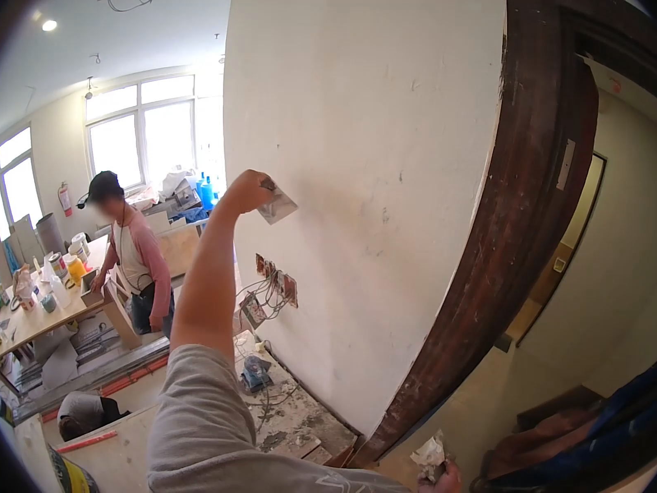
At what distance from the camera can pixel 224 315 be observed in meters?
0.351

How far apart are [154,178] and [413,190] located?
3.404 metres

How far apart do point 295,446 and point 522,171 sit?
3.197 feet

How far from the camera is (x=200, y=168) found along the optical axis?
121.41 inches

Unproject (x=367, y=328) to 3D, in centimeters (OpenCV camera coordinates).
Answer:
(8.5, 18.3, 53.7)

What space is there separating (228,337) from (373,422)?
0.639 m

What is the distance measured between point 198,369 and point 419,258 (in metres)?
0.344

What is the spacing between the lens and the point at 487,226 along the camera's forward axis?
0.265 meters

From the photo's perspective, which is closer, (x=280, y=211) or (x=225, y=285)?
(x=225, y=285)

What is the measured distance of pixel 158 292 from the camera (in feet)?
3.843

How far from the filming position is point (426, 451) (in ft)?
1.110

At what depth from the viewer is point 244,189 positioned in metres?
0.436

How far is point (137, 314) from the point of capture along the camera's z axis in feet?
4.233

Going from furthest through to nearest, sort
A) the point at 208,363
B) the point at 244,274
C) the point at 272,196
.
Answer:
1. the point at 244,274
2. the point at 272,196
3. the point at 208,363

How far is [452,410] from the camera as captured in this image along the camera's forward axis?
1587 mm

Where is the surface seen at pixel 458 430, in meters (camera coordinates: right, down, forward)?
(0.992, 1.437, 1.368)

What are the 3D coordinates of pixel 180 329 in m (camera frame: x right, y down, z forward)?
(-0.208, 0.114, 0.294)

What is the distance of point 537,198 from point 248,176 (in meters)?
0.465

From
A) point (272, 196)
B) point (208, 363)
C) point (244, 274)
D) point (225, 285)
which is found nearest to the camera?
point (208, 363)

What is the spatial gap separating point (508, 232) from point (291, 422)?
37.80 inches

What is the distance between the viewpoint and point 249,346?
3.629 ft

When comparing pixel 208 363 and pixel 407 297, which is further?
pixel 407 297

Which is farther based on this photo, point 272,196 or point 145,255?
point 145,255
